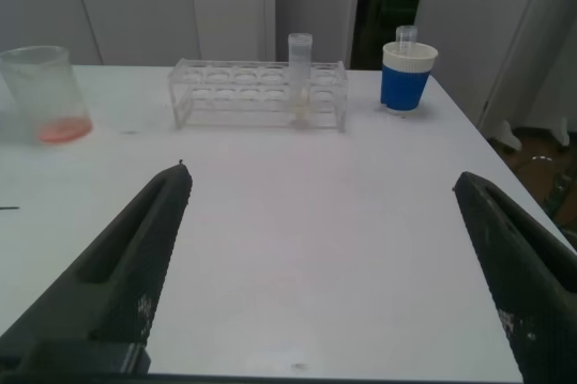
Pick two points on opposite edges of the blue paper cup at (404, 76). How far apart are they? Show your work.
Real span ≈ 6.4 cm
Edge pixels: (383, 75), (428, 78)
Span in pixels = √((428 − 383)² + (78 − 75)²) = 45 px
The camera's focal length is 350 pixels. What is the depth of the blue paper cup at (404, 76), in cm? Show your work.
Distance = focal length × real span / span in pixels = 350 × 6.4 / 45 = 49.8 cm
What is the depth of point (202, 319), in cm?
26.8
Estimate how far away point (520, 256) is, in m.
0.086
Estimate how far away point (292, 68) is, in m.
0.462
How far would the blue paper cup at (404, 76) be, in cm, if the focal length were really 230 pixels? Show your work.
Distance = focal length × real span / span in pixels = 230 × 6.4 / 45 = 32.7 cm
